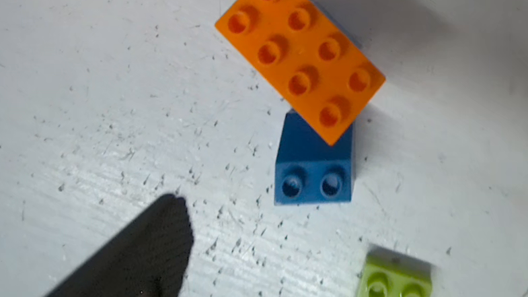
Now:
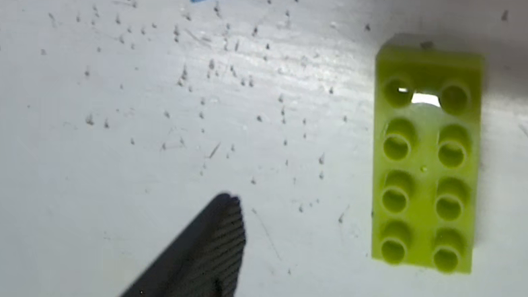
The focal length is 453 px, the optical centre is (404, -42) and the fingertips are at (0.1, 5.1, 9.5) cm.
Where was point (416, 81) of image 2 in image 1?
[388, 285]
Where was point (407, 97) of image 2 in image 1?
[380, 296]
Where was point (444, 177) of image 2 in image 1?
out of view
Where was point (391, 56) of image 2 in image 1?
[372, 263]
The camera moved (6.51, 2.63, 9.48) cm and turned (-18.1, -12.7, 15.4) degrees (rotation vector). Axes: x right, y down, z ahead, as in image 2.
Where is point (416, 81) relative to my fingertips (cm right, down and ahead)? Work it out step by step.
Match in image 1: (388, 285)
Lens distortion: small
Corrected for the turn = (388, 285) rotated by (18.1, 12.7, -15.4) degrees = (544, 92)
Parallax in x = 544 − 416 = 128 px
Pixels from centre = 544 − 404 = 140 px
Depth = (focal length × move right − pixels from centre × move ahead) / parallax = (453 × 6.51 − 140 × 9.48) / 128 = (2949.03 − 1327.2) / 128 = 1621.83 / 128 = 12.7 cm
Right of the camera ≈ 0.3 cm
Down from the camera ≈ 3.2 cm
From the fingertips = (right, down, depth) − fingertips = (0.3, 3.2, 12.7) − (0.1, 5.1, 9.5) = (0.2, -1.9, 3.2) cm
Would the fingertips close on that exact spot? no
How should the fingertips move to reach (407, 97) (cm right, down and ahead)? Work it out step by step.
Match in image 1: (380, 296)
Lens distortion: small
Corrected for the turn = (380, 296) rotated by (18.1, 12.7, -15.4) degrees = (539, 101)
Parallax in x = 539 − 407 = 132 px
Pixels from centre = 539 − 404 = 135 px
Depth = (focal length × move right − pixels from centre × move ahead) / parallax = (453 × 6.51 − 135 × 9.48) / 132 = (2949.03 − 1279.8) / 132 = 1669.23 / 132 = 12.6 cm
Right of the camera ≈ 0.1 cm
Down from the camera ≈ 3.6 cm
From the fingertips = (right, down, depth) − fingertips = (0.1, 3.6, 12.6) − (0.1, 5.1, 9.5) = (0.0, -1.5, 3.1) cm
Would the fingertips close on that exact spot? no
